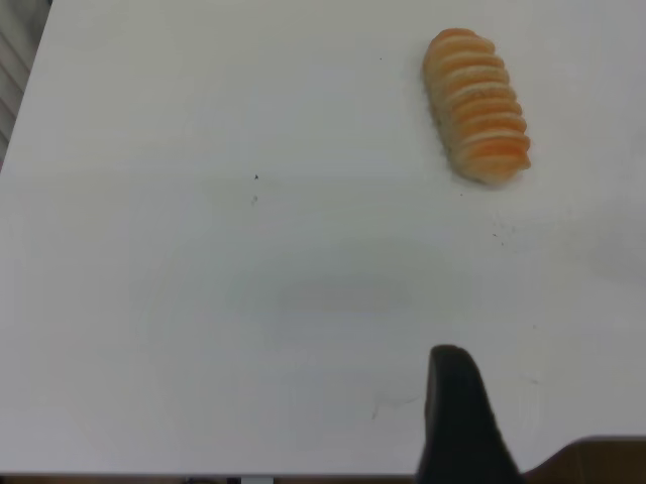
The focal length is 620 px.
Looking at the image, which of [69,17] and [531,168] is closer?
[531,168]

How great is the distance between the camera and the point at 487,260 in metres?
0.45

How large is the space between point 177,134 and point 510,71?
0.948ft

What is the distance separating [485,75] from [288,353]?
0.841 ft

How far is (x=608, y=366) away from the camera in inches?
16.10

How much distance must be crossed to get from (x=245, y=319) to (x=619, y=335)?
0.25 metres

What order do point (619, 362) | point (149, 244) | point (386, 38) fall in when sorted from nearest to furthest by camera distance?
point (619, 362) → point (149, 244) → point (386, 38)

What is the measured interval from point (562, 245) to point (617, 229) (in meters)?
0.04

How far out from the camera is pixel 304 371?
41.0 centimetres

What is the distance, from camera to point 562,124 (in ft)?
1.67

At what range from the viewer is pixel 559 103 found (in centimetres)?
52.1

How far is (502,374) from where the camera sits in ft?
1.33

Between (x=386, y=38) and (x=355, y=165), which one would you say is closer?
(x=355, y=165)

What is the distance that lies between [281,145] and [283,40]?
115mm

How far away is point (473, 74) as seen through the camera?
1.549 ft

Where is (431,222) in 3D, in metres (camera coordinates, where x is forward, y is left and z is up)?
(0.466, -0.076, 0.020)

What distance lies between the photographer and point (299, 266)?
0.45 meters

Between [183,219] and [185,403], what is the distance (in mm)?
143

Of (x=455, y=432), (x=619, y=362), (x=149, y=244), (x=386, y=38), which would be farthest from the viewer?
(x=386, y=38)

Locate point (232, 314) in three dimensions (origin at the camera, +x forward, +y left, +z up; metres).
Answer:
(0.432, 0.068, -0.046)

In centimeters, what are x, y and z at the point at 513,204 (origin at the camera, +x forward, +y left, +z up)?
(47.3, -14.0, 3.4)

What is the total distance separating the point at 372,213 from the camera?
47.0 centimetres

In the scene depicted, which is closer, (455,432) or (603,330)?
(455,432)
